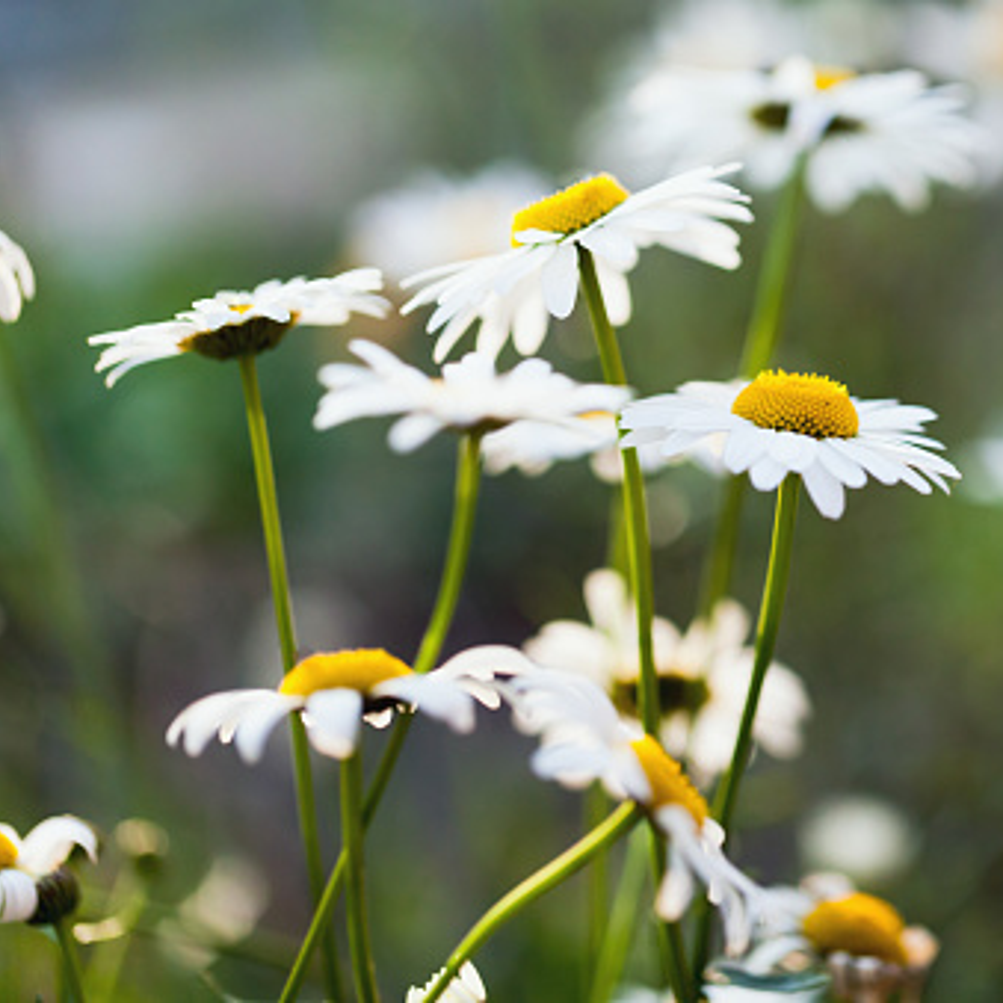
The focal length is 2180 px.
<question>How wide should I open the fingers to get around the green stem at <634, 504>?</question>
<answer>0.2 cm.</answer>
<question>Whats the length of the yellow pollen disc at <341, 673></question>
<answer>1.4 cm.</answer>
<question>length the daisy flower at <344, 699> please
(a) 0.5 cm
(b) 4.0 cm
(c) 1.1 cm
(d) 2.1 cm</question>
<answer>b</answer>
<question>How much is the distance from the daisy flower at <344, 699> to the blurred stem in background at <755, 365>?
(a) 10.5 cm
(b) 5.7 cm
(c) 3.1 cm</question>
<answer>a</answer>
